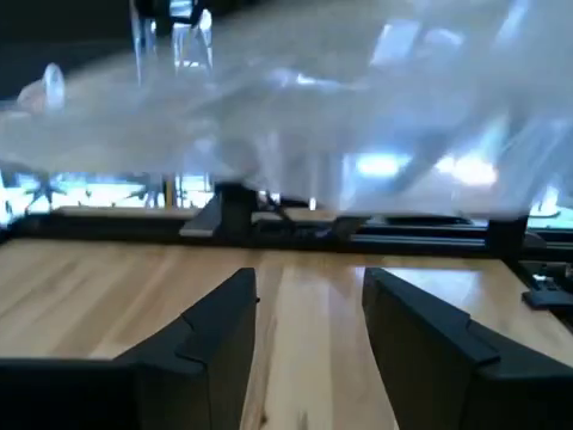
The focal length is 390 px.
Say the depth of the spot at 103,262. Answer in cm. 52.8 centimetres
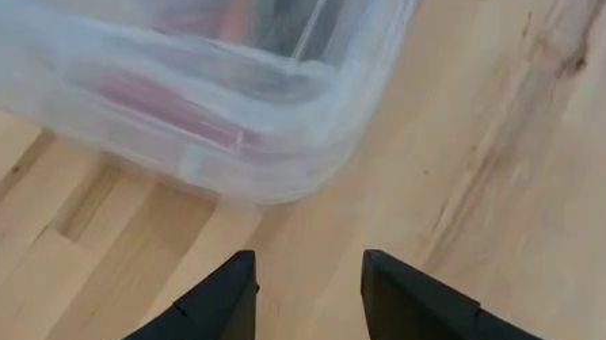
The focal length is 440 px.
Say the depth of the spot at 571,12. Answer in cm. 38.0 centimetres
